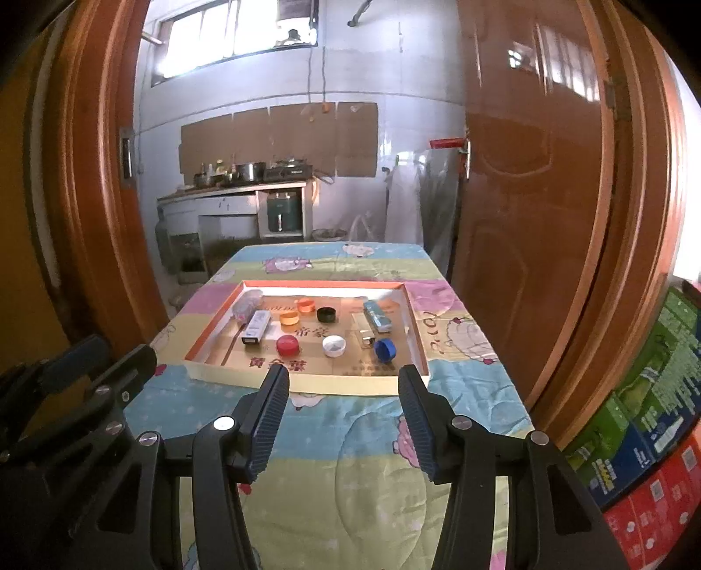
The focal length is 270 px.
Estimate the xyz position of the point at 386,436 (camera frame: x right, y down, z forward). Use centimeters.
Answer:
(4.1, 13.6, 24.6)

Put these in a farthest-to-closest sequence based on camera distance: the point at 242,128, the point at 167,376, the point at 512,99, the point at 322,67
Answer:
the point at 242,128 > the point at 322,67 > the point at 512,99 > the point at 167,376

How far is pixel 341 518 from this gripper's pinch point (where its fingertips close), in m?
0.150

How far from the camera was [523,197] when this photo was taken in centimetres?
60.1

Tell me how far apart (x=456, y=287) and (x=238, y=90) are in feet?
7.575

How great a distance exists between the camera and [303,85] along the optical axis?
169.3cm

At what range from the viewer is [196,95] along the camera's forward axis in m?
1.651

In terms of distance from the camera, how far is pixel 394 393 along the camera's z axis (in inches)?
11.42

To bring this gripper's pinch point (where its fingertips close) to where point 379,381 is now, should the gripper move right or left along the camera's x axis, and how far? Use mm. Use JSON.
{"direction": "right", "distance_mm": 35}

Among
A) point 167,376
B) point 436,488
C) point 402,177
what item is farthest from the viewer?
point 402,177

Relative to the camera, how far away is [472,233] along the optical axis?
1.023 m

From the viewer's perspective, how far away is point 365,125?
6.136ft

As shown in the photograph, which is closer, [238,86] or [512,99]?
[512,99]

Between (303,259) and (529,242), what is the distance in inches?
23.81

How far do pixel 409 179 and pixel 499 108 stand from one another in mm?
809

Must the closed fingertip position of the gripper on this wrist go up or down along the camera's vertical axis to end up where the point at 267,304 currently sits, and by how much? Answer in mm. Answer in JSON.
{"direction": "up", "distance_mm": 29}

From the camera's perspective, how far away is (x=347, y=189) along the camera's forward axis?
2113mm

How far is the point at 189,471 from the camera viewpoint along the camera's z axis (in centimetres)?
6.1

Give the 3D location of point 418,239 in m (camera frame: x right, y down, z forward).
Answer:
(0.436, -0.364, 1.566)

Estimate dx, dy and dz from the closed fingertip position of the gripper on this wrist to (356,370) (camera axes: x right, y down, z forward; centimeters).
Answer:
(1.3, 5.2, 20.1)

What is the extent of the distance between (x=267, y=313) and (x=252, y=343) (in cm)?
6.6

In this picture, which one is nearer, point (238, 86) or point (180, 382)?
point (180, 382)

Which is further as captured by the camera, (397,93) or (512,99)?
(397,93)

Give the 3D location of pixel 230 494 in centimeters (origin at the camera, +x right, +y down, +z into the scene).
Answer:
(-2.8, 4.8, 4.9)

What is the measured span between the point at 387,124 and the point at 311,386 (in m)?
2.228

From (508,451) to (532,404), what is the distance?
726 millimetres

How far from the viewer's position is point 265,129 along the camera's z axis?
1869 millimetres
